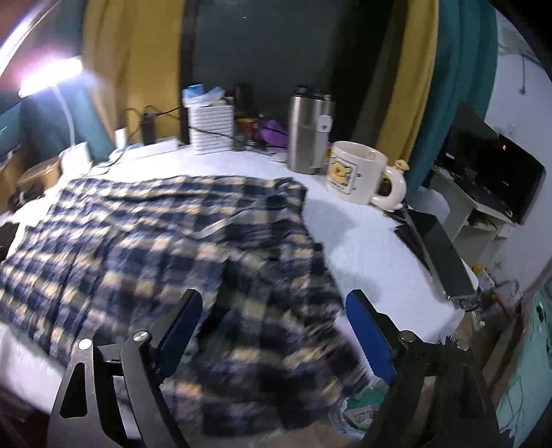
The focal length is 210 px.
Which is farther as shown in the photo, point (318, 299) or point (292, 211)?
point (292, 211)

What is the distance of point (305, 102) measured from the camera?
0.980 feet

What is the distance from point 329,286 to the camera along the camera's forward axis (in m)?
0.180

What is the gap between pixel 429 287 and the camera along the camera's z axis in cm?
20.3

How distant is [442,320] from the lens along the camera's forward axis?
0.551ft

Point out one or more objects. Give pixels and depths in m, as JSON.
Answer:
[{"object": "dark tablet", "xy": [435, 252], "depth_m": 0.224}, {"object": "steel tumbler", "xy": [309, 131], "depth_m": 0.330}, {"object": "mug", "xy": [359, 176], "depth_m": 0.296}]

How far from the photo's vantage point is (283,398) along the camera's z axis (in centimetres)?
9.6

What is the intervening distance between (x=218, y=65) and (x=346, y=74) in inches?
15.80

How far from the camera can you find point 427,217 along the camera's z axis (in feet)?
0.904

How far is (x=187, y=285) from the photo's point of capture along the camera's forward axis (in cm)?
15.0

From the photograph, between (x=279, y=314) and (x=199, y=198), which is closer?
(x=279, y=314)

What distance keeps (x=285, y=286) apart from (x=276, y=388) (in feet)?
0.286

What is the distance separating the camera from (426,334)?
158 mm

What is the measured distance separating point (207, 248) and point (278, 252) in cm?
6.2

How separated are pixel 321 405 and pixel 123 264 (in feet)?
0.619

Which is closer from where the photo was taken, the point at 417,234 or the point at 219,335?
the point at 219,335

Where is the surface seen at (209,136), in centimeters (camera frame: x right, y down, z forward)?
(-14.5, -22.5, 42.1)

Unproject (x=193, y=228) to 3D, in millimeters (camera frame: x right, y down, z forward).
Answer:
(-93, -9, 231)
